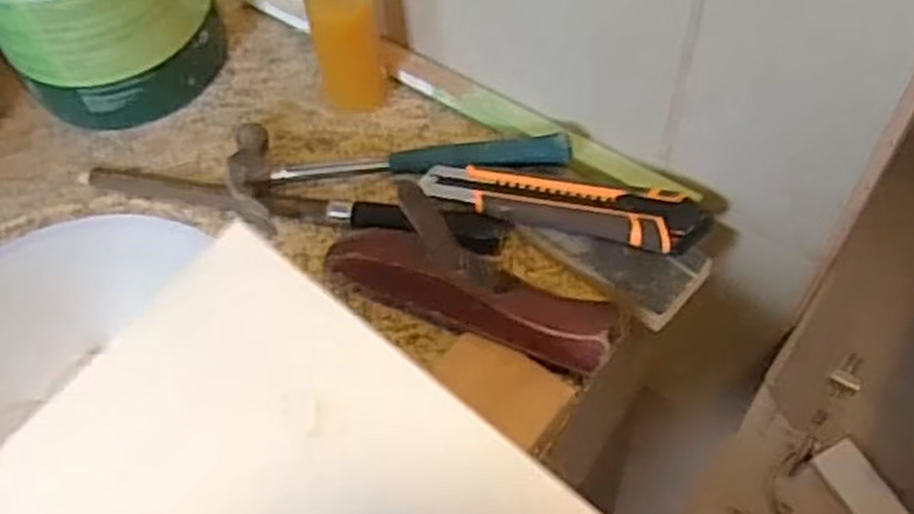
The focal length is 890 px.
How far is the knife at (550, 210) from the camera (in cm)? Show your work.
Edge pixels: (418, 180), (709, 229)
True size across the view ≈ 20.2 cm
Size in pixels = √((709 − 418)² + (229 − 180)²) = 295 px
Depth = focal length × true size ÷ size in pixels = 890 × 20.2 ÷ 295 = 60.9 cm
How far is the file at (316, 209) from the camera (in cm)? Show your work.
Edge pixels: (88, 171), (504, 236)
True size across the view ≈ 30.4 cm
Size in pixels = √((504 − 88)² + (236 − 171)²) = 421 px
Depth = focal length × true size ÷ size in pixels = 890 × 30.4 ÷ 421 = 64.3 cm
